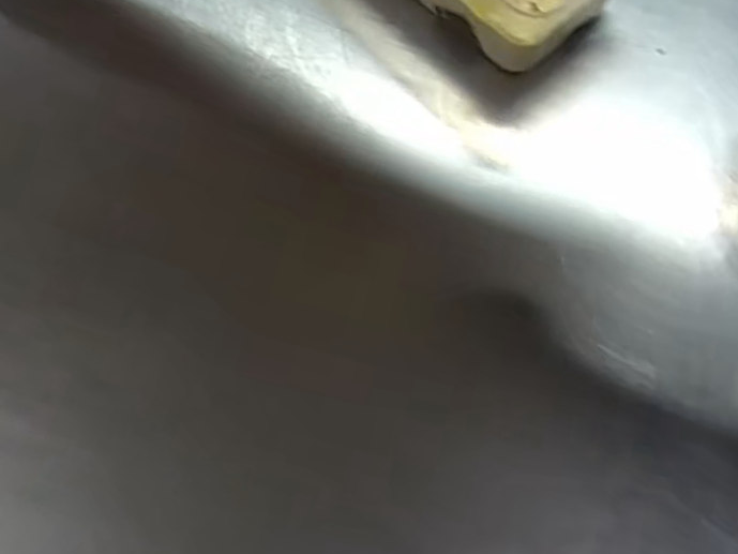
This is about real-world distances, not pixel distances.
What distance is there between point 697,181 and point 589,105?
75 mm

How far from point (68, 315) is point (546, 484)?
23.6cm

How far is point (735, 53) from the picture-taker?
423mm

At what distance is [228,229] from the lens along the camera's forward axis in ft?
1.339

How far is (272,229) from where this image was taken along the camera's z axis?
41.0cm

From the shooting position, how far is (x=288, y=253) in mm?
407

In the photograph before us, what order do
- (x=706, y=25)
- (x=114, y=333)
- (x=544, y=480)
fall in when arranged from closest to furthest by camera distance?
(x=544, y=480) → (x=114, y=333) → (x=706, y=25)

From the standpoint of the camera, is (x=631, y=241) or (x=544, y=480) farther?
(x=631, y=241)

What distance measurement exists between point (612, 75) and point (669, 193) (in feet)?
0.264

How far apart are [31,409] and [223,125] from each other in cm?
16.4

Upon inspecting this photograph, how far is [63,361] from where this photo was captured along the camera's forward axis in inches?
14.98

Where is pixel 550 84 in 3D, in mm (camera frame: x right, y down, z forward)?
(106, -113, 424)

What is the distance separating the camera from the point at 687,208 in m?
0.390

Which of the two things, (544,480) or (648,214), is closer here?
(544,480)

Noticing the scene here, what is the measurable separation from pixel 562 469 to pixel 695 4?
0.942 feet

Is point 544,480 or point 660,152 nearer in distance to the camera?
point 544,480

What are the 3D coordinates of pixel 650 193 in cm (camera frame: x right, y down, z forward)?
(15.5, -4.6, 39.8)

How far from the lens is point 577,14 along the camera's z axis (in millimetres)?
394

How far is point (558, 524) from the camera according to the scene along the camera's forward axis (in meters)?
0.333

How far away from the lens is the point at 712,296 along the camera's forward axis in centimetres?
37.3

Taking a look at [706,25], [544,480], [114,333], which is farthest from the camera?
[706,25]

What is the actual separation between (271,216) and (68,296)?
0.102 metres

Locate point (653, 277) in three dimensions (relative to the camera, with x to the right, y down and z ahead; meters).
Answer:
(0.150, 0.000, 0.383)
